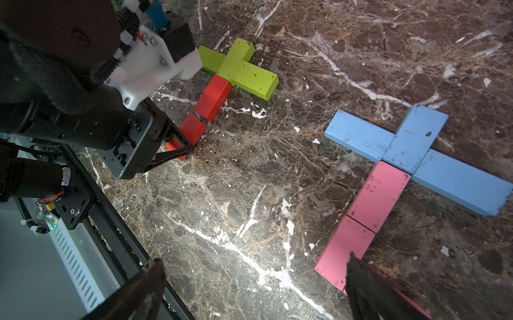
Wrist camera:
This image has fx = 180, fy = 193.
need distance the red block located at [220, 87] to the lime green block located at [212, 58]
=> ~5.3 cm
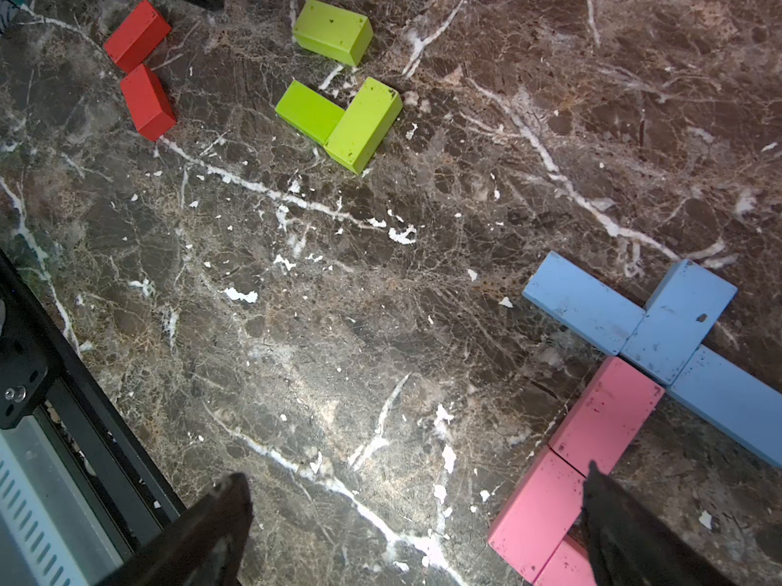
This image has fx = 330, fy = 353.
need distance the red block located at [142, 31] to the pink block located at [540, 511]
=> ~49.1 cm
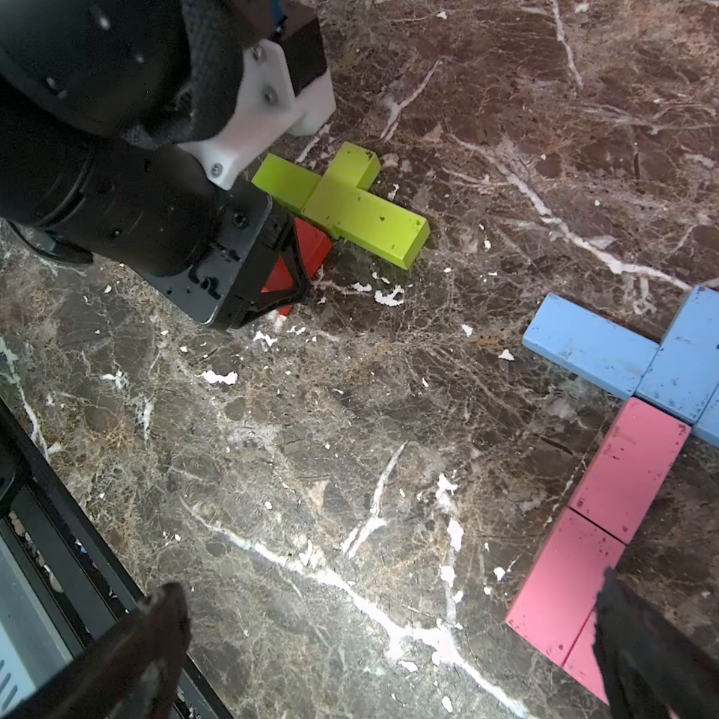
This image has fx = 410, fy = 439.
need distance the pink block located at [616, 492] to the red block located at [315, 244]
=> ~22.8 cm
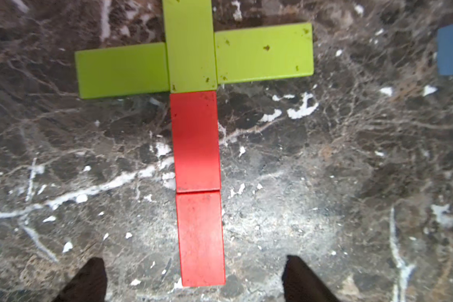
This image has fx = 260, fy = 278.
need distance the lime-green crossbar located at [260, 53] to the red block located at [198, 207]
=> ~10.0 cm
